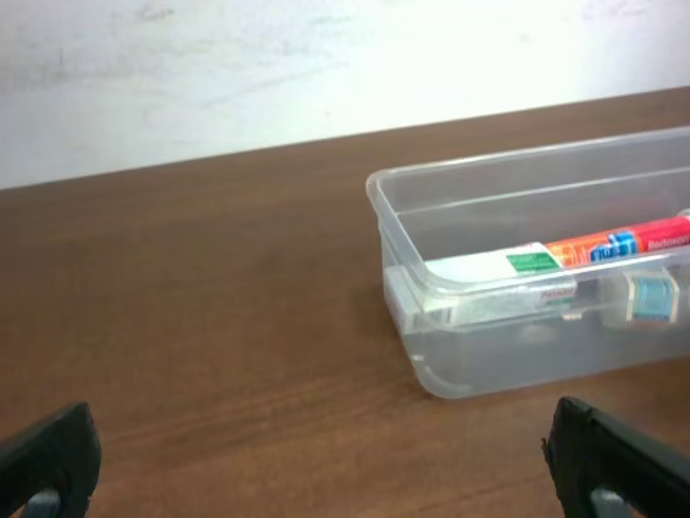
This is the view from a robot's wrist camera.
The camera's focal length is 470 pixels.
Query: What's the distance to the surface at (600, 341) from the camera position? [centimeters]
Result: 28.0 cm
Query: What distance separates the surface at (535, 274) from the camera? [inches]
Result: 9.3 in
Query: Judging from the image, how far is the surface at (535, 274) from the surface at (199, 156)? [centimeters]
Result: 47.6 cm
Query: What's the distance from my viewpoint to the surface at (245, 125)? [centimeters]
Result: 58.5 cm
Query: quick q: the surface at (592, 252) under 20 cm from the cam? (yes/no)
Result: No
